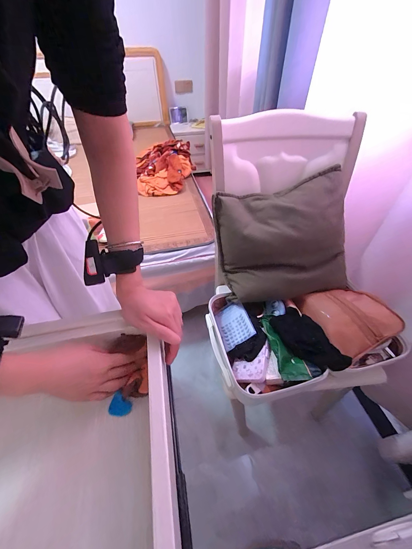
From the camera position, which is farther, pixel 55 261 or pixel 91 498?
pixel 55 261

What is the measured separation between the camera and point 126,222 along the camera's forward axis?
34.5 cm

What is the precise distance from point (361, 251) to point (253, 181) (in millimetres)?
423

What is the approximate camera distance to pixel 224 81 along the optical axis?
1612 mm

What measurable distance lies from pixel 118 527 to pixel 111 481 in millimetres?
48

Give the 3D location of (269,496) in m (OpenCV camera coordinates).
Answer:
(0.204, 0.710, 0.733)

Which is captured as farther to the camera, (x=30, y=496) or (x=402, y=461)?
(x=402, y=461)

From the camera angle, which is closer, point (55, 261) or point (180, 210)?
point (55, 261)

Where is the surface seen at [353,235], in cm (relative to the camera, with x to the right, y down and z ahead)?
(49.4, -13.1, 77.0)

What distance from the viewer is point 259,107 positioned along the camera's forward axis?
110.1 centimetres

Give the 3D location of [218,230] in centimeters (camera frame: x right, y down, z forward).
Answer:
(3.5, -12.3, 63.6)

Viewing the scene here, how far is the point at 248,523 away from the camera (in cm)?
69.9

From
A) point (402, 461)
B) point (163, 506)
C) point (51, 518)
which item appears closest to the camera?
point (163, 506)

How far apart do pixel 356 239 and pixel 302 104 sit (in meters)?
0.551

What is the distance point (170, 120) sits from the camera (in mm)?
2200

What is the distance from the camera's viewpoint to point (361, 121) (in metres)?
0.594

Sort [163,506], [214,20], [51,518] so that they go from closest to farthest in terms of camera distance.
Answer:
[163,506]
[51,518]
[214,20]

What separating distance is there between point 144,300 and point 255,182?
511 millimetres

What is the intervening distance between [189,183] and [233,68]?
815 mm

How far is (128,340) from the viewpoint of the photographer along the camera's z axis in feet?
1.234

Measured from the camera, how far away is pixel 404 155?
0.552m

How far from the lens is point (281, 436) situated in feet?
2.861

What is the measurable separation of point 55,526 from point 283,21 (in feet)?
4.748
